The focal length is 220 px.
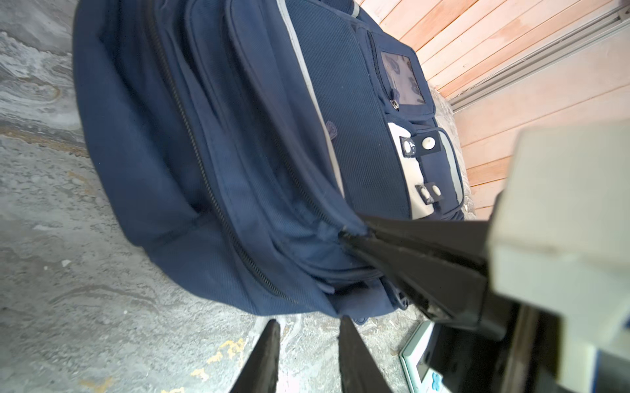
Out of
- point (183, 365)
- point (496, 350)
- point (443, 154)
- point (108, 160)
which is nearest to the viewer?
point (496, 350)

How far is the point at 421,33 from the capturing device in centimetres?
51.3

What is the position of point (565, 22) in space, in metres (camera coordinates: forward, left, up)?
(0.517, -0.600, 0.395)

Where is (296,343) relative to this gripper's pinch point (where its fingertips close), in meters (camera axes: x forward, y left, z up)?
(0.109, 0.010, -0.071)

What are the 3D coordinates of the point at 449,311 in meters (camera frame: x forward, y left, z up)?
(0.099, -0.063, -0.046)

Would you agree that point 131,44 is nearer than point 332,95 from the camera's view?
Yes

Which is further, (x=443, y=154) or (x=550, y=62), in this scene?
(x=550, y=62)

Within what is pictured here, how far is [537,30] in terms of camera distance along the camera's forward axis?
532 millimetres

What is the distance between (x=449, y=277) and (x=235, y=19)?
176 mm

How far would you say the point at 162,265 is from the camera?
0.139 meters

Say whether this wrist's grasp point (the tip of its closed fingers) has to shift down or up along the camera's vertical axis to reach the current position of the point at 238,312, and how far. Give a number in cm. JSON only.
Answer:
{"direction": "down", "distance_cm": 3.2}

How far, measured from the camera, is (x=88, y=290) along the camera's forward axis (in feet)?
0.425

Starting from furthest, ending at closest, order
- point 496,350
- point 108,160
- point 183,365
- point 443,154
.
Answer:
point 443,154 > point 183,365 > point 108,160 > point 496,350

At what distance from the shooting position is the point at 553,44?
561 mm

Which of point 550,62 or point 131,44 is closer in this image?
point 131,44

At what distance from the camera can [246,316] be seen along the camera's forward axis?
0.592 ft

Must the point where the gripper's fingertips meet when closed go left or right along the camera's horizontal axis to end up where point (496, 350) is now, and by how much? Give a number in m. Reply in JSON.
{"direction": "right", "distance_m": 0.085}

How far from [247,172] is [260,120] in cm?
2.8

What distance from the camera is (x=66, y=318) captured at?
0.122m

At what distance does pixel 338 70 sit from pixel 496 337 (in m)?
0.239

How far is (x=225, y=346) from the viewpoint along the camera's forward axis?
0.548 ft

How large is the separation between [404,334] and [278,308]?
0.250m

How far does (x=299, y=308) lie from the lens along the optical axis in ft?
0.454

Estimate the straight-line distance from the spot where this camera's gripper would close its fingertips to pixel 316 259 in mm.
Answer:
49

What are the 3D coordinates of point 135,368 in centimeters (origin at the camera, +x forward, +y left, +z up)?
(13.4, 10.6, -9.5)

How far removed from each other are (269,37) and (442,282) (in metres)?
0.186

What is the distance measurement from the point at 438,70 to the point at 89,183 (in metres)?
0.770
